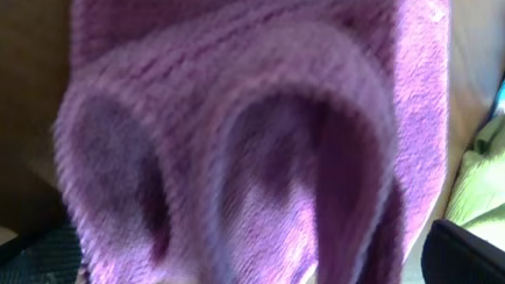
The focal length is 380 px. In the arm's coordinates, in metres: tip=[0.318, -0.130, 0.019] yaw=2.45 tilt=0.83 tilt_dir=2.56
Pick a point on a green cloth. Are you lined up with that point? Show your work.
Green cloth: pixel (504, 184)
Going straight down, the gripper lands at: (239, 235)
Error right in the picture ~ 0.405 m
Error up in the picture ~ -0.170 m (measured parallel to the ground, though from here the point appears above the landing spot)
Picture right, in the arm's axes = (cos(yaw), sin(yaw)) = (cos(2.45), sin(2.45)) = (-0.770, 0.638)
Picture up, in the arm's axes = (-sin(yaw), cos(yaw)) = (-0.638, -0.770)
Move = error right * picture right + error up * picture up = 0.405 * (-0.770, 0.638) + (-0.170) * (-0.638, -0.770) = (-0.203, 0.389) m
Goal = tip + move = (0.318, -0.130) + (-0.203, 0.389) = (0.115, 0.259) m
Distance to move = sqrt((-0.203)**2 + 0.389**2) = 0.439 m
Lined up (within 0.02 m)? 0.439 >= 0.02, so no
